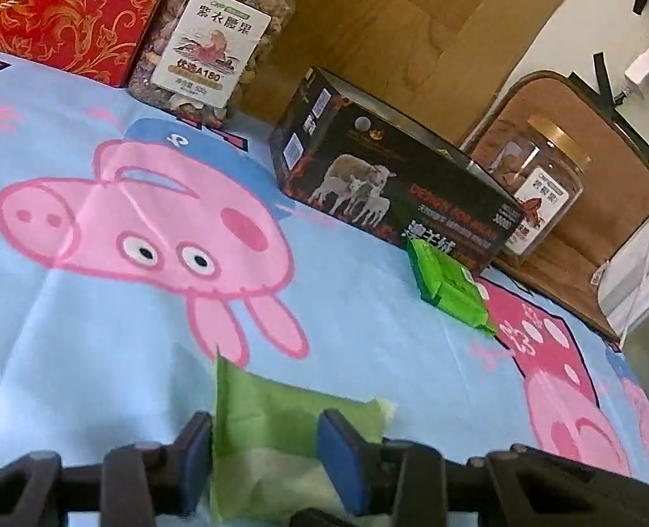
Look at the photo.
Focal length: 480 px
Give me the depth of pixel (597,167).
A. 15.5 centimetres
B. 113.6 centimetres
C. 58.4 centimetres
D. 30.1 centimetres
C. 58.4 centimetres

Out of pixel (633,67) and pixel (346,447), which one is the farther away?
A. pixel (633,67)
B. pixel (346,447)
A. pixel (633,67)

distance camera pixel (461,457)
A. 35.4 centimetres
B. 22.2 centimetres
B. 22.2 centimetres

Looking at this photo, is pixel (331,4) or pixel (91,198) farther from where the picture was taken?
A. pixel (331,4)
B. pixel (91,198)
A. pixel (331,4)

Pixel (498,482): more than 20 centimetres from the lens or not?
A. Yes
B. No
B. No

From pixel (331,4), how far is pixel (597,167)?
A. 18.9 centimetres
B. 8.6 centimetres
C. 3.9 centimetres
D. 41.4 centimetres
D. 41.4 centimetres

